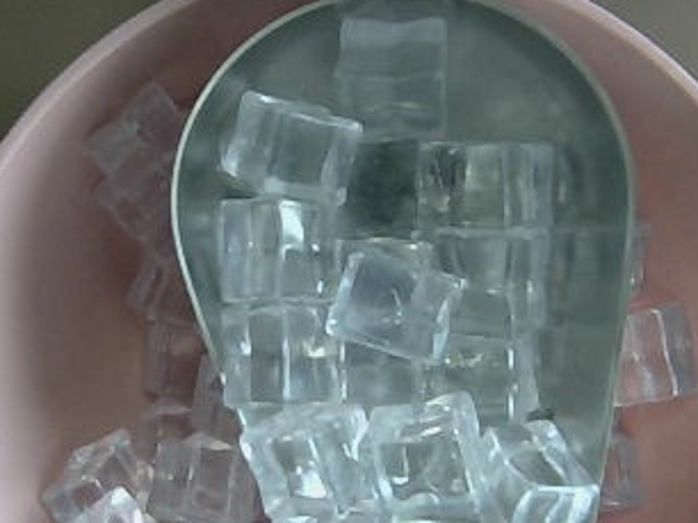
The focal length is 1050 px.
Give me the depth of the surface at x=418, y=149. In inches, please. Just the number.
9.6
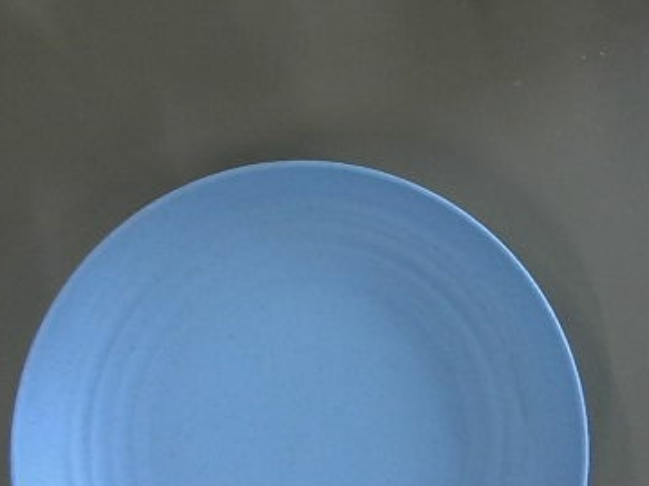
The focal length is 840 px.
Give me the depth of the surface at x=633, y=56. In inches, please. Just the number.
14.7
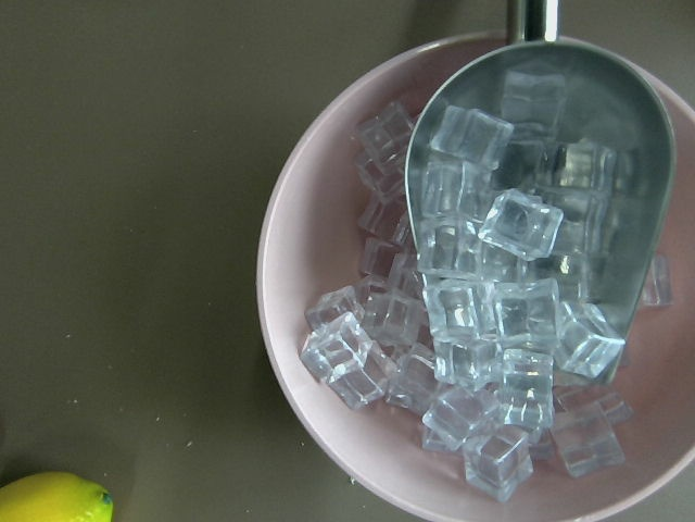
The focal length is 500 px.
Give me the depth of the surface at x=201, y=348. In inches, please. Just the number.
11.8
